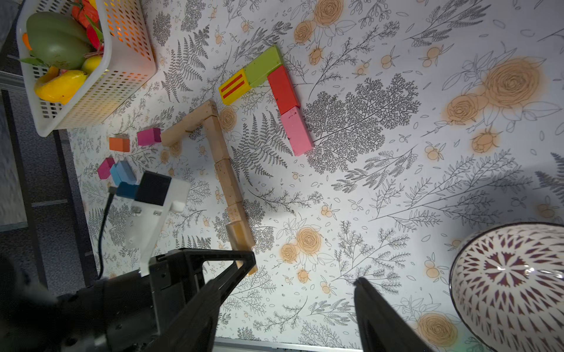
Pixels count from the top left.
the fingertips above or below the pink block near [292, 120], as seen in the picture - below
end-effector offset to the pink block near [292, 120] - right by 0.9 cm, up by 2.9 cm, forward by 22.6 cm
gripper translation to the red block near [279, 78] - left by 1.1 cm, up by 8.0 cm, forward by 25.6 cm
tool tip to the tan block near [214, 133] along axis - 27.9 cm
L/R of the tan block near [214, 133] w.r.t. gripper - left
